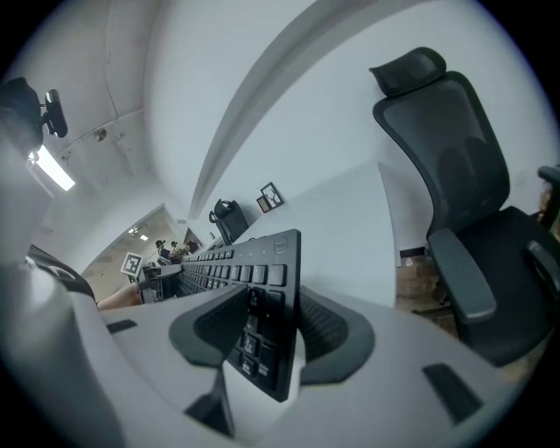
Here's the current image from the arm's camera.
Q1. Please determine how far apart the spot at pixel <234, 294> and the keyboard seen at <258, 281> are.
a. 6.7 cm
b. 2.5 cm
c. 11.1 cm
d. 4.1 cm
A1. b

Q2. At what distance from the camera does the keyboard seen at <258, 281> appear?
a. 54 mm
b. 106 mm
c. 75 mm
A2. b

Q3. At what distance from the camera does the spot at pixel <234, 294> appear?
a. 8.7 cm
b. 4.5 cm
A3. a

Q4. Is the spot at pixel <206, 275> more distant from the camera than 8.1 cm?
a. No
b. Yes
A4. b

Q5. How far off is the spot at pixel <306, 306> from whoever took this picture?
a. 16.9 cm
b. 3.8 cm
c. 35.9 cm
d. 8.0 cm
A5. d

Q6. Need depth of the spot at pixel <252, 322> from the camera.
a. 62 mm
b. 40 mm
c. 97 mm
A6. c

